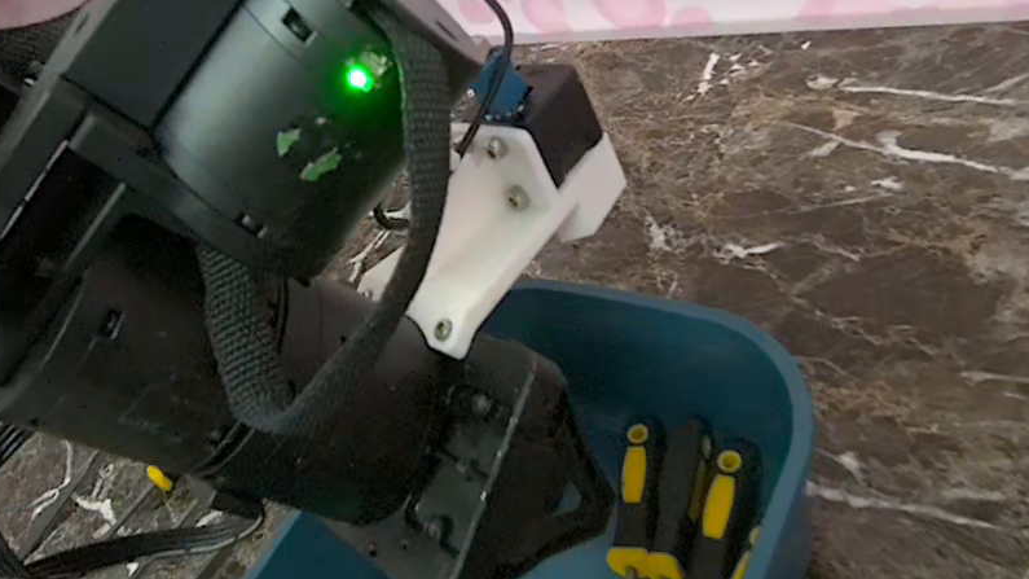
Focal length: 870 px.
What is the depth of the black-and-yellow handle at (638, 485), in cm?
31.4
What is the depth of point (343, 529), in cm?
24.1
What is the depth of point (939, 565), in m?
0.282
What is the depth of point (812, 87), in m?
0.486
